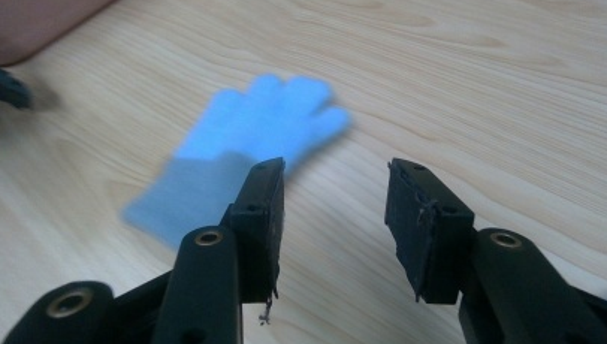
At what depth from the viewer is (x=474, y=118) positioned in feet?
0.621

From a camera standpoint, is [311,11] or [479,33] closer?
[479,33]

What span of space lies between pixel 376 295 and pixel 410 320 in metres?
0.017

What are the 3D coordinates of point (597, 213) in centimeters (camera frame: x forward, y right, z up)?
(15.5, 14.1, -2.0)

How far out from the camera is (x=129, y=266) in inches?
6.61

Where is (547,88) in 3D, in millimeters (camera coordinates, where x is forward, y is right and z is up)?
(194, 148, 50)

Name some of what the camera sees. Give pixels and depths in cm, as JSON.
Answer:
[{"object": "glove", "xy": [250, 130], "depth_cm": 18.8}]

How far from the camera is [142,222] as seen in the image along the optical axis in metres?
0.161

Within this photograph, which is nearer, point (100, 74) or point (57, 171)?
point (57, 171)

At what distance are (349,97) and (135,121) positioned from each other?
143 mm

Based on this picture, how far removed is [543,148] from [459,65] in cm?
7.4

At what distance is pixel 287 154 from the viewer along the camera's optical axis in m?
0.179

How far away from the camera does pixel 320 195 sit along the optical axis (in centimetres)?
17.6

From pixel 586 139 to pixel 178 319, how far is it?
21.6 centimetres

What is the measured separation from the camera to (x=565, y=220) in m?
0.154

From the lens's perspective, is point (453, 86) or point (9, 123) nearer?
point (453, 86)

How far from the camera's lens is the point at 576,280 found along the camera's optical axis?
141 mm

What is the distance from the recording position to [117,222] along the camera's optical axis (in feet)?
0.597
